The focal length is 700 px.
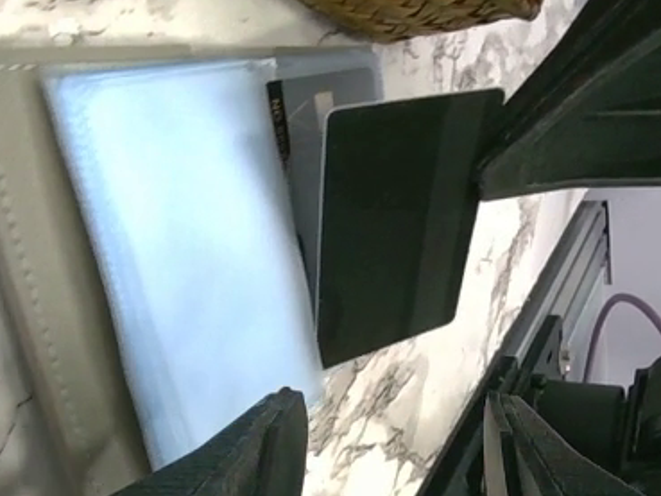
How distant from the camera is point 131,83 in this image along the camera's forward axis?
149mm

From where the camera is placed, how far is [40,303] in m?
0.149

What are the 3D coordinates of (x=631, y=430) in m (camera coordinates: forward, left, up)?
(0.397, -0.182, -0.110)

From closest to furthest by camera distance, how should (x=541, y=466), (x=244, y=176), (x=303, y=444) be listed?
(x=541, y=466), (x=303, y=444), (x=244, y=176)

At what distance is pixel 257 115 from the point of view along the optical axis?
184 millimetres

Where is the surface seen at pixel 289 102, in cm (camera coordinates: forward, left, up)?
(20.2, 1.1, 3.9)

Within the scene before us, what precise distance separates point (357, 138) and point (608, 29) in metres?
0.073

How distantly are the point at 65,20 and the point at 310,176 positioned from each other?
76 mm

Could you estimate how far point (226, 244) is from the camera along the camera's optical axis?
6.62 inches

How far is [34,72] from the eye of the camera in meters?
0.150

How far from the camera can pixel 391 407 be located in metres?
0.288

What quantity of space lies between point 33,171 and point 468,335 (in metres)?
0.263

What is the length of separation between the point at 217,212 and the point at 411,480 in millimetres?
189

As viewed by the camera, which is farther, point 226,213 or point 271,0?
point 271,0

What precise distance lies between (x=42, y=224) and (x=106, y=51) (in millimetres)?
42

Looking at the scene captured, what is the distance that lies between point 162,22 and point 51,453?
0.102m

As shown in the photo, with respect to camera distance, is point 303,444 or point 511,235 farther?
point 511,235

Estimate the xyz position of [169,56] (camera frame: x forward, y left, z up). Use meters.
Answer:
(0.182, 0.038, 0.046)

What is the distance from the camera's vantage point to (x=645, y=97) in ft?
0.631

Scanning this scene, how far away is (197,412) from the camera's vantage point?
6.19 inches

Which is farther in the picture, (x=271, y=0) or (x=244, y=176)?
(x=271, y=0)

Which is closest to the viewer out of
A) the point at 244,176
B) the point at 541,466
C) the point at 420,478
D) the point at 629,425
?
the point at 541,466

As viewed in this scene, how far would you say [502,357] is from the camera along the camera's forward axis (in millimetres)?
422
